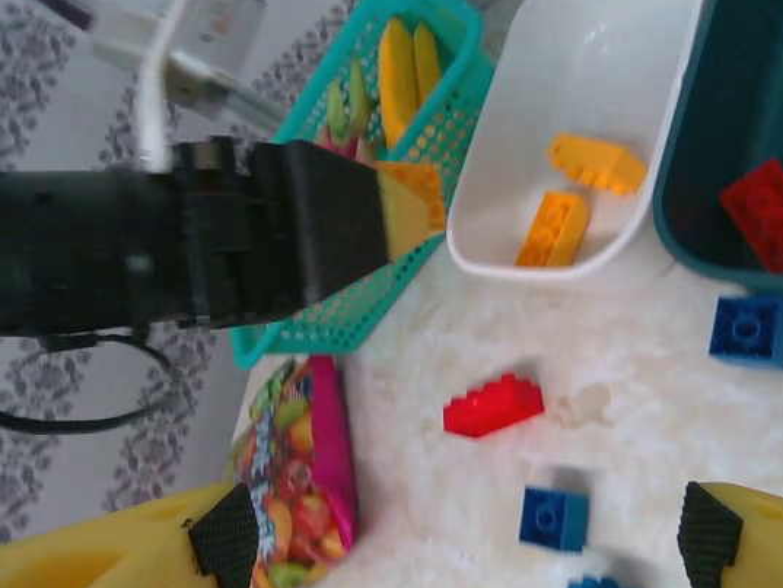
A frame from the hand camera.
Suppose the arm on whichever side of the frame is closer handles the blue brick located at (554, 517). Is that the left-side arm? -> no
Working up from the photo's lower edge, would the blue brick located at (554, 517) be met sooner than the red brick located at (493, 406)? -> yes
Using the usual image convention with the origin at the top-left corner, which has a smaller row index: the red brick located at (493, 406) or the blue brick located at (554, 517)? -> the red brick
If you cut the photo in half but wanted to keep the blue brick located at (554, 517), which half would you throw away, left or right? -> left
